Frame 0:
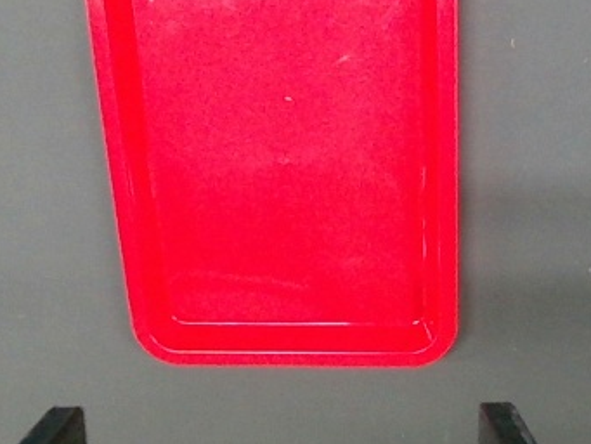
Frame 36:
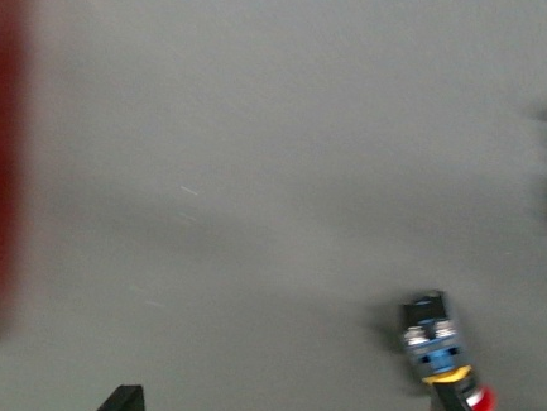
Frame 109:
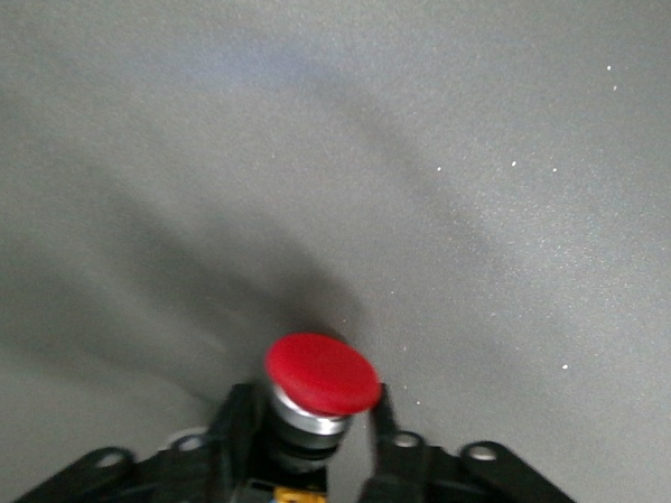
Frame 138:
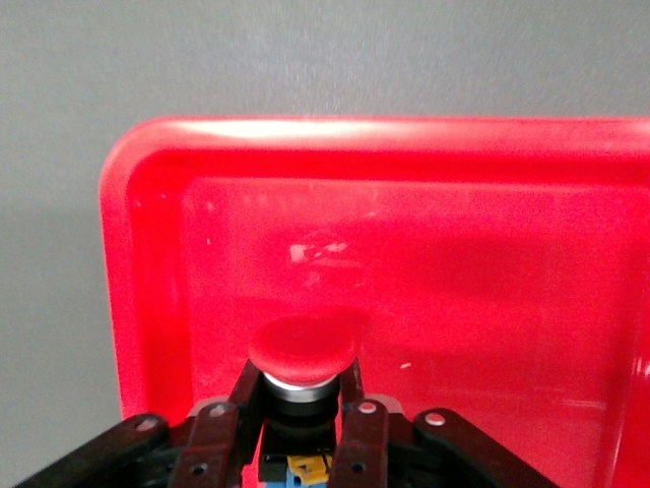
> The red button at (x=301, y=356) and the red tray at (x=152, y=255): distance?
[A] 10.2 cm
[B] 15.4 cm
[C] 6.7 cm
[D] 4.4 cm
[A]
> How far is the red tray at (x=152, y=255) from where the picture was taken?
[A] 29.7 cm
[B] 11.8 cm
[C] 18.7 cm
[C]
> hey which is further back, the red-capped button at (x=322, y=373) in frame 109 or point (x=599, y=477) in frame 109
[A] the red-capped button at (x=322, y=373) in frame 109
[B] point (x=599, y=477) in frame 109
[B]
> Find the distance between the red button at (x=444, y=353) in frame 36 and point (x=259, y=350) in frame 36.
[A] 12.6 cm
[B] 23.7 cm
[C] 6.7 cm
[A]
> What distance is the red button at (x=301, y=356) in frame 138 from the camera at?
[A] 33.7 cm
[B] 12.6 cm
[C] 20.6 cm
[B]
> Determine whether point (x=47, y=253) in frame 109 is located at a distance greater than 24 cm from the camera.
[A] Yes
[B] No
[B]
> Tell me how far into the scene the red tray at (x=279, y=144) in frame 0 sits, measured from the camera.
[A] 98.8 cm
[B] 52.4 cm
[B]
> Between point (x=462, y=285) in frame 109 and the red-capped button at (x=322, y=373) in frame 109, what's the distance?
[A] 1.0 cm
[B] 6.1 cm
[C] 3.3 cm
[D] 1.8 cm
[B]
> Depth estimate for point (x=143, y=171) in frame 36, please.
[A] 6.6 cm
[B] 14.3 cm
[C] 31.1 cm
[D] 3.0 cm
[C]
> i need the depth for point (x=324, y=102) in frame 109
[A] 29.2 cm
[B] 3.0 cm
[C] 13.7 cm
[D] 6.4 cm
[C]
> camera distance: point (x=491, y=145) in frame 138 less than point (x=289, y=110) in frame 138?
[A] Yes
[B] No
[A]
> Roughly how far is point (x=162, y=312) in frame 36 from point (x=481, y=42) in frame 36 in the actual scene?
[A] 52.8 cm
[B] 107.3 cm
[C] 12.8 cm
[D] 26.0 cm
[D]
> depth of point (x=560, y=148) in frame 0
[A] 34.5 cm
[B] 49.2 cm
[B]
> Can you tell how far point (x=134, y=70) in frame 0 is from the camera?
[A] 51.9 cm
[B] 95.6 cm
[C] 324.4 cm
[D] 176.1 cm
[A]
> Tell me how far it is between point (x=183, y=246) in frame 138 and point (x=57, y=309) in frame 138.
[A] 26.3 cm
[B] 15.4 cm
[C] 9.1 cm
[C]
